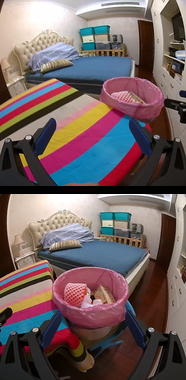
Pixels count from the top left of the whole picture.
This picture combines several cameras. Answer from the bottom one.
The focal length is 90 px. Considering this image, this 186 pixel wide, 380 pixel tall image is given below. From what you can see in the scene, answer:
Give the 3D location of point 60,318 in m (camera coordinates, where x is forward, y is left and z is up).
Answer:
(0.109, 0.044, -0.043)

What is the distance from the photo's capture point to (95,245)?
4.975ft

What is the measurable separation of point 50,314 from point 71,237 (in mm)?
1875

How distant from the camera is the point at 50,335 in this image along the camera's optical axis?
0.08m

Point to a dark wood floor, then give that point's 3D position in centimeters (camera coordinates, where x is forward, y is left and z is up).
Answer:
[154, 294], at (130.4, -111.0, -13.0)

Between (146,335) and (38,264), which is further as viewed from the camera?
(38,264)

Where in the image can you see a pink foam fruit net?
(74, 294)

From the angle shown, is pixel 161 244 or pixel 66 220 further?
pixel 161 244

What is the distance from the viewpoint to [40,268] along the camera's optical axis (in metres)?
0.43

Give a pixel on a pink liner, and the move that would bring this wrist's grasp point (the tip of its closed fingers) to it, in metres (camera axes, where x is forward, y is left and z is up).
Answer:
(93, 315), offset (0.038, 0.003, -0.017)

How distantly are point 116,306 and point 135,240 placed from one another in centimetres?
290.3

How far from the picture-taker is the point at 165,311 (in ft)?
3.17

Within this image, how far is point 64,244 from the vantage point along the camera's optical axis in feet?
4.14

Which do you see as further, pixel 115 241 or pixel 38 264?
pixel 115 241

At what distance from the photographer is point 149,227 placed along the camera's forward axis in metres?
2.29

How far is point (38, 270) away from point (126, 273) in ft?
2.24

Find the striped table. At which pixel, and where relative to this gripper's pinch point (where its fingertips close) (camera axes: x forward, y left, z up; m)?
(21, 296), offset (0.113, 0.261, 0.005)

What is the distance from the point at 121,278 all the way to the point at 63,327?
230mm

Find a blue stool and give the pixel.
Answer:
(130, 308)

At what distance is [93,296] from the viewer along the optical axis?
1.227 ft

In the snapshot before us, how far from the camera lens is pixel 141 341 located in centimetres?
6.1

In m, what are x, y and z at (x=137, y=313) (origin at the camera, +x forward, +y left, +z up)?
(1.020, -0.585, -0.352)

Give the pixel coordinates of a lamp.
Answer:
(18, 241)
